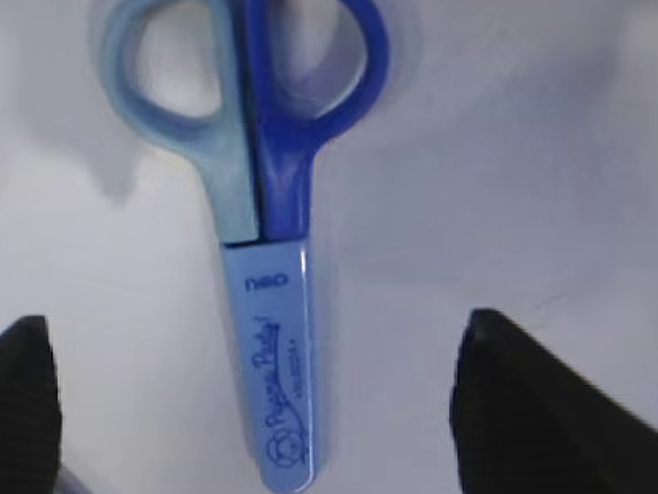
Can you tell if the blue scissors at 259,218 is closer to the camera than the point at 143,462? (yes/no)
Answer:
Yes.
From the camera's point of view, is the point at 450,461 or the point at 572,103 farther away? Use a full sentence.
Answer:
Out of the point at 572,103 and the point at 450,461, the one further from the camera is the point at 450,461.
Tell me the distance between the point at 572,103 and the blue scissors at 259,218. Use a full sentence.
Answer:
distance from the point at 572,103 to the blue scissors at 259,218 is roughly 6.6 cm
What's the camera depth reading for the point at 355,289? Use a full sentence.
Answer:
The point at 355,289 has a depth from the camera of 17.2 cm.
Quick one: depth of the point at 374,352? Use a full sentence.
Answer:
Seen from the camera, the point at 374,352 lies at a depth of 18.0 cm.
Distance of the point at 296,372 from the lens? Use a full sentence.
Answer:
The distance between the lens and the point at 296,372 is 17.2 cm.
